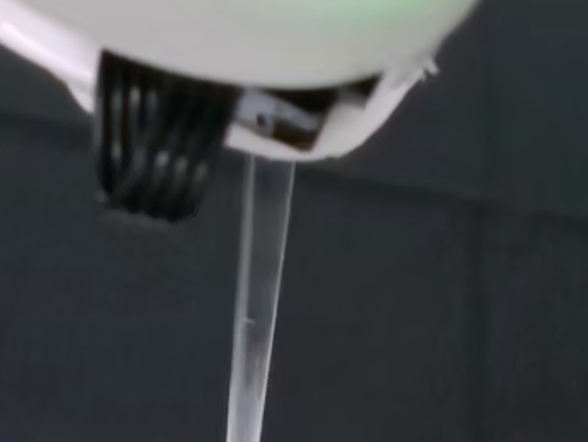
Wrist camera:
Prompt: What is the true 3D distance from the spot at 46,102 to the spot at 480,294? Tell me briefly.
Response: Roughly 9.7in in a straight line.

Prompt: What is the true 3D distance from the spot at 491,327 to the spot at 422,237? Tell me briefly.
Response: Roughly 2.4in in a straight line.

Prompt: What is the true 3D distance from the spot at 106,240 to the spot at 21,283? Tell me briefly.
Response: Roughly 1.9in in a straight line.

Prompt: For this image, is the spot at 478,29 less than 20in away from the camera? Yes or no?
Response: no

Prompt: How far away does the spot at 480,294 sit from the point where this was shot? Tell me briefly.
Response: Depth: 19.8in.

